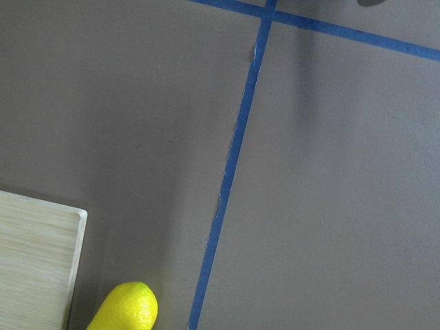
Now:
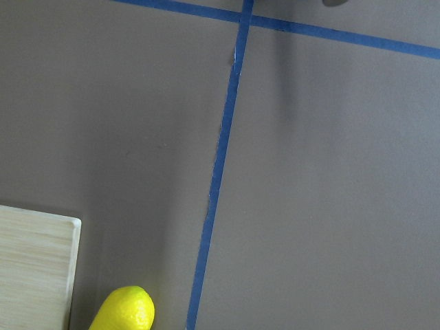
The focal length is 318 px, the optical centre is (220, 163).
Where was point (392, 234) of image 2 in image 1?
[404, 243]
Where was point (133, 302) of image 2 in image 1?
[137, 299]
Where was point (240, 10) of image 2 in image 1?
[263, 5]
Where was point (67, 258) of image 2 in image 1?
[72, 249]
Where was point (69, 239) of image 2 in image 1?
[75, 231]
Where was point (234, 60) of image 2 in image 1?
[254, 56]
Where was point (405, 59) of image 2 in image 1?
[430, 65]
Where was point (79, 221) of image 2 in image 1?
[85, 212]
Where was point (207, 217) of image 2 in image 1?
[216, 216]
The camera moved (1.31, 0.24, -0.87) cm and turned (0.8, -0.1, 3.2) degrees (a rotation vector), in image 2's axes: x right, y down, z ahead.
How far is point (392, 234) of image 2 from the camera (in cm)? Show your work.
Match in image 1: (404, 243)
Lens distortion: small
With the camera's turn undone = (404, 243) rotated by (-0.8, 0.1, -3.2) degrees = (410, 237)
Disparity in x = 410 - 392 = 18 px
Pixels from centre = 410 - 220 = 190 px
Depth = (focal length × move right - pixels from centre × move ahead) / disparity = (318 × 1.31 - 190 × (-0.87)) / 18 = (416.58 - (-165.3)) / 18 = 581.88 / 18 = 32.3 cm
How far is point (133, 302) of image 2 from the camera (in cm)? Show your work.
Match in image 1: (137, 299)
Lens distortion: small
With the camera's turn undone = (137, 299) rotated by (-0.8, 0.1, -3.2) degrees = (145, 309)
Disparity in x = 145 - 133 = 12 px
Pixels from centre = 145 - 220 = -75 px
Depth = (focal length × move right - pixels from centre × move ahead) / disparity = (318 × 1.31 - (-75) × (-0.87)) / 12 = (416.58 - 65.25) / 12 = 351.33 / 12 = 29.3 cm
